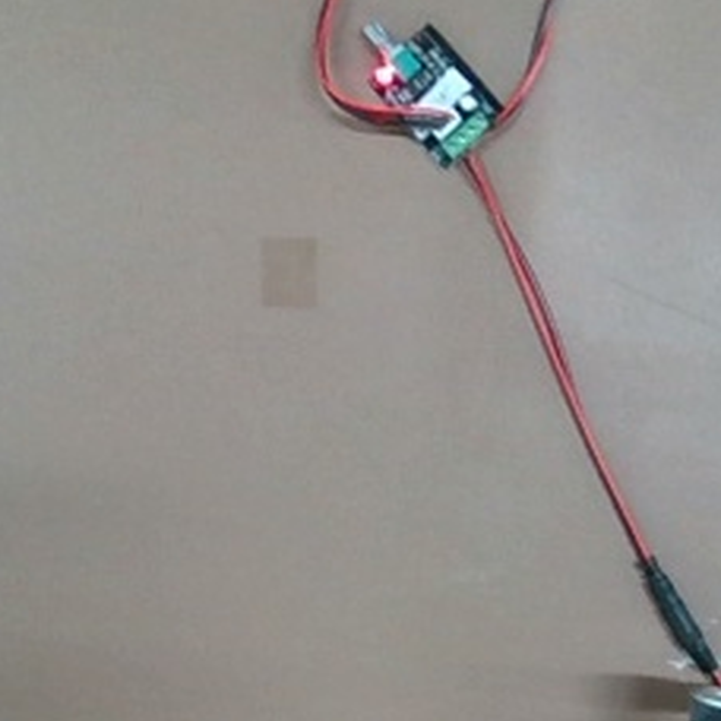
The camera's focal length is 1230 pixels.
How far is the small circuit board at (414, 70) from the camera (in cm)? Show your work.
Actual size: about 6.4 cm
Edges: (375, 24), (476, 141)
Size in the image = sqrt((476 - 375)^2 + (141 - 24)^2) = 155 px
Depth = focal length * actual size / size in the image = 1230 * 6.4 / 155 = 50.8 cm
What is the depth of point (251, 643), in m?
0.549
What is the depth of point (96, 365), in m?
0.528
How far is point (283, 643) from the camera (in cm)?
54.9
